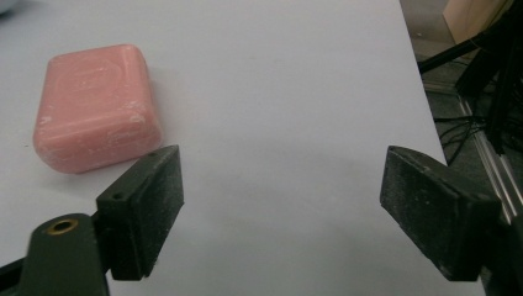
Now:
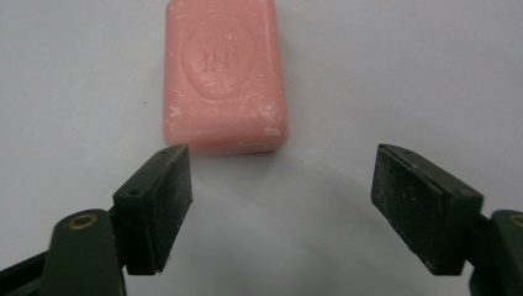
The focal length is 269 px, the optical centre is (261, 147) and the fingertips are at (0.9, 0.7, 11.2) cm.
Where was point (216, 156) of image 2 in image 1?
[94, 167]
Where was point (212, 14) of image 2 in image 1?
[86, 59]
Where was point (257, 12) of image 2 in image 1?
[123, 54]
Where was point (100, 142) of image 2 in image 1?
out of view
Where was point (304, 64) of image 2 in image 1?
[175, 96]
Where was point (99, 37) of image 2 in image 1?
out of view
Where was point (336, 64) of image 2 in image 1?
[202, 92]
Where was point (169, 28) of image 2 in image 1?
[48, 72]
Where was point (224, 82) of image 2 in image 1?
[94, 94]
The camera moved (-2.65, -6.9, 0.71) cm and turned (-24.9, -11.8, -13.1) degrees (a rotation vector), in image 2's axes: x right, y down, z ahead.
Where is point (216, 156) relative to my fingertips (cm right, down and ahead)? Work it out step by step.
Same point in image 1: (94, 167)
Lens distortion: small
With the camera's turn undone = (94, 167) rotated by (24.9, 11.8, 13.1) degrees = (165, 17)
Parallax in y = 17 - 156 = -139 px
Pixels from centre = 17 - 147 = -130 px
Depth = (focal length * move down - pixels from centre * move ahead) / parallax = (269 * (-6.9) - (-130) * 0.71) / (-139) = (-1856.1 - (-92.3)) / (-139) = -1763.8 / (-139) = 12.7 cm
Right of the camera = (x - centre x) * depth / focal length = (216 - 261) * 12.7 / 269 = -2.1 cm
Down from the camera = (y - centre y) * depth / focal length = (156 - 147) * 12.7 / 269 = 0.4 cm
Offset = (right, down, depth) - fingertips = (-2.1, 0.4, 12.7) - (0.9, 0.7, 11.2) = (-3.0, -0.3, 1.5) cm
Is that point where the fingertips would close? maybe
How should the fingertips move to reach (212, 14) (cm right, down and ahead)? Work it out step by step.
Same point in image 1: (86, 59)
Lens distortion: small
With the camera's turn undone = (86, 59) rotated by (24.9, 11.8, 13.1) degrees = (159, -125)
Parallax in y = -125 - 14 = -139 px
Pixels from centre = -125 - 147 = -272 px
Depth = (focal length * move down - pixels from centre * move ahead) / parallax = (269 * (-6.9) - (-272) * 0.71) / (-139) = (-1856.1 - (-193.12)) / (-139) = -1662.98 / (-139) = 12.0 cm
Right of the camera = (x - centre x) * depth / focal length = (212 - 261) * 12.0 / 269 = -2.2 cm
Down from the camera = (y - centre y) * depth / focal length = (14 - 147) * 12.0 / 269 = -5.9 cm
Offset = (right, down, depth) - fingertips = (-2.2, -5.9, 12.0) - (0.9, 0.7, 11.2) = (-3.1, -6.6, 0.8) cm
Is that point where the fingertips would close? no
